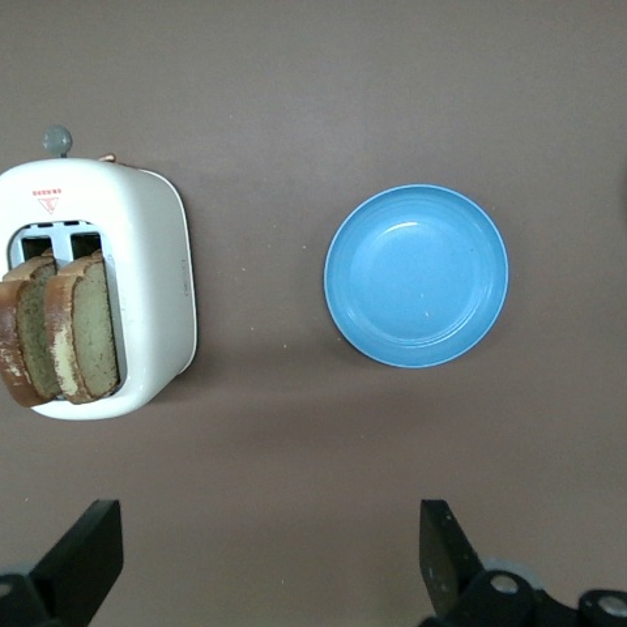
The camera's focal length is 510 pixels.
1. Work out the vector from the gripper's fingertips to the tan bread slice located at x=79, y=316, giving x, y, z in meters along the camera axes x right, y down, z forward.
-0.152, -0.064, 0.198
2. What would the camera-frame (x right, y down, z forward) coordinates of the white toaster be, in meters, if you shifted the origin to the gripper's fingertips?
-0.177, -0.151, 0.241
